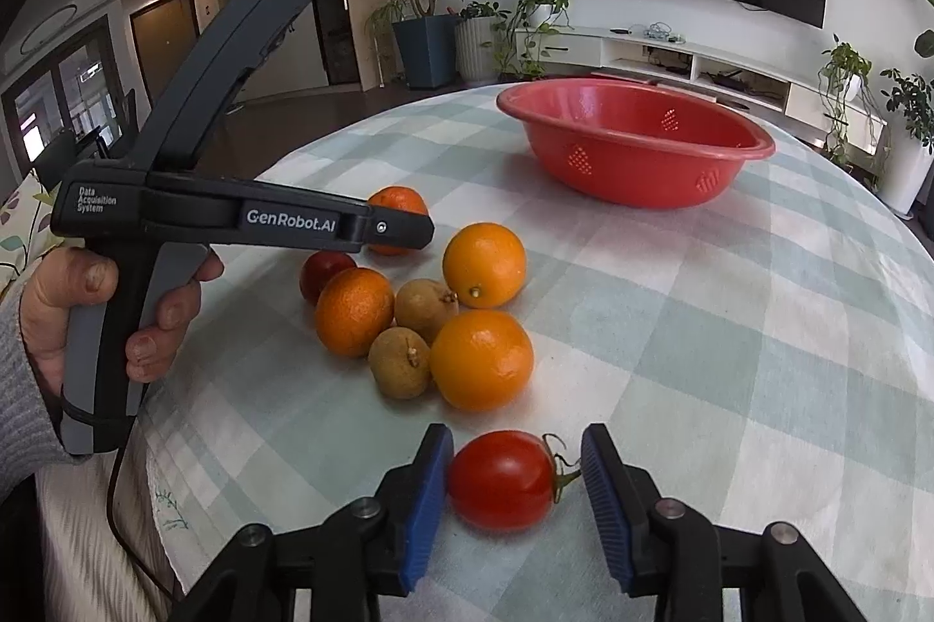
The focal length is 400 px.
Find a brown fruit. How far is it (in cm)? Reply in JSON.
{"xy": [426, 304], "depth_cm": 15.5}
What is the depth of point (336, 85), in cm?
263.2
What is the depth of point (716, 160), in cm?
17.1
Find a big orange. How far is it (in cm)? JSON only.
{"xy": [354, 304], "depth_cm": 14.7}
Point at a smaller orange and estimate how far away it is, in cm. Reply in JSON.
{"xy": [408, 199], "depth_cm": 19.9}
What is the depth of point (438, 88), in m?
2.218
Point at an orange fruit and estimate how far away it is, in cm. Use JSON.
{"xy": [483, 359], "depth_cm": 13.0}
